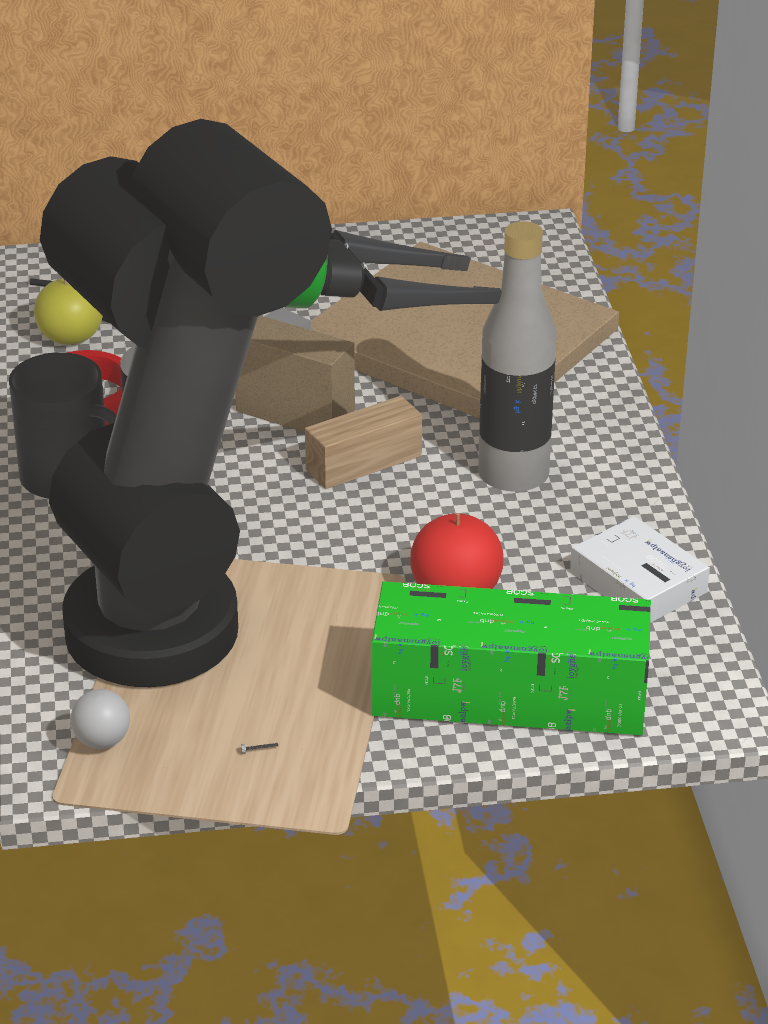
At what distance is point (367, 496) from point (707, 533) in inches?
24.44

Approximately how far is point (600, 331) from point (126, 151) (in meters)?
0.489

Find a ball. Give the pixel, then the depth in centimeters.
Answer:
(100,719), 169.4 centimeters

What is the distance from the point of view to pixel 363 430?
6.479 ft

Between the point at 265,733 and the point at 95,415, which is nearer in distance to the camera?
the point at 265,733

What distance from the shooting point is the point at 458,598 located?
174.7 centimetres

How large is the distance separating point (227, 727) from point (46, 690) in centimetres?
14.4

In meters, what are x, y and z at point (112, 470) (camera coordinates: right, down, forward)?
(-0.196, -0.030, 1.719)

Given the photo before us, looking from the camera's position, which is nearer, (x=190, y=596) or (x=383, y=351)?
(x=190, y=596)

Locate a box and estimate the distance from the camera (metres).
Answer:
(296, 375), 2.018 metres

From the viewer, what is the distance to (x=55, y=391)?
1.993 meters

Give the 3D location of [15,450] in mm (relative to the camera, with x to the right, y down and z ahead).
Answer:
(-314, -52, 2027)

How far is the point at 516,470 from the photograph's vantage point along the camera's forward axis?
1.968 m

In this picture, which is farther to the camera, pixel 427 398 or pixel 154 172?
pixel 427 398

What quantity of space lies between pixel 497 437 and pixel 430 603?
25.4cm

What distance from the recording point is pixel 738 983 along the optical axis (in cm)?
241.6

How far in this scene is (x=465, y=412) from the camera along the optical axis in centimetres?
207.2

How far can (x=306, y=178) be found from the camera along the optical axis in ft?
7.567

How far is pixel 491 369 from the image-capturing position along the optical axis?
1921 mm
